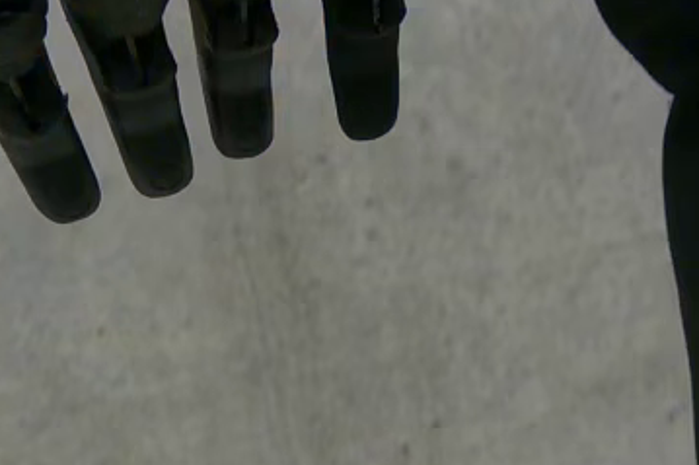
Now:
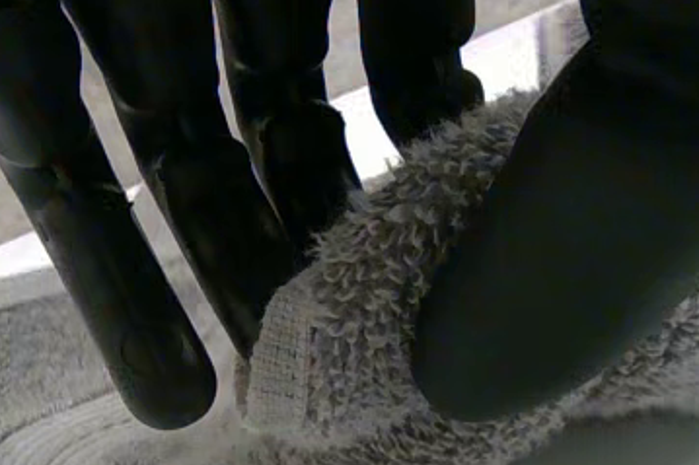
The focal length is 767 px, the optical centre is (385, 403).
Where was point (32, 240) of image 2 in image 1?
out of view
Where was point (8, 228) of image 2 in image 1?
out of view
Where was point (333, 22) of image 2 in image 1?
out of view
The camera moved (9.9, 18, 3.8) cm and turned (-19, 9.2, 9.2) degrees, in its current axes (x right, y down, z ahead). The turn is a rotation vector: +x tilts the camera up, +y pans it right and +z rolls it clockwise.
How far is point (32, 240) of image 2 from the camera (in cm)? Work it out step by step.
Match in image 1: out of view, so can't triangulate
Depth by eye ≈ 63.6 cm
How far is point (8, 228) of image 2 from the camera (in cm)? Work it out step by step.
Match in image 1: out of view, so can't triangulate
Depth by eye ≈ 65.1 cm
